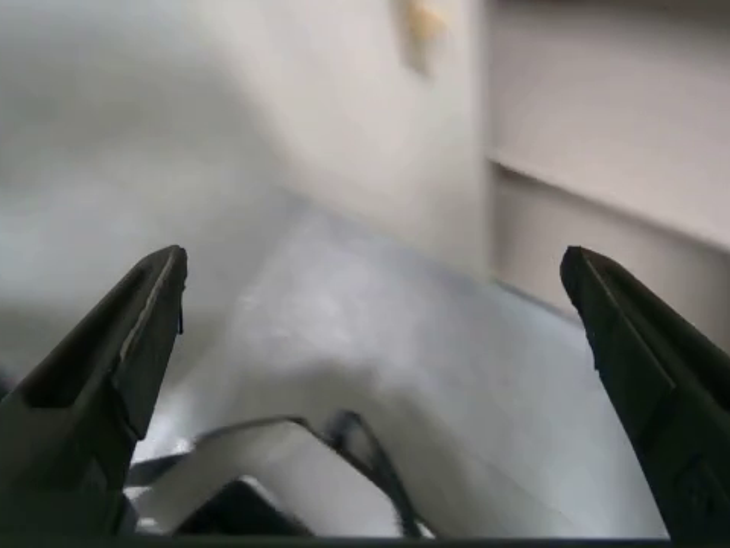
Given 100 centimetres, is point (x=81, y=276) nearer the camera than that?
yes

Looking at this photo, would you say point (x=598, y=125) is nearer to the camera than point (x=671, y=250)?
yes

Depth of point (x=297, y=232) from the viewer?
102.4 centimetres

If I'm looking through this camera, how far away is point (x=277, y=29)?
42.2 centimetres

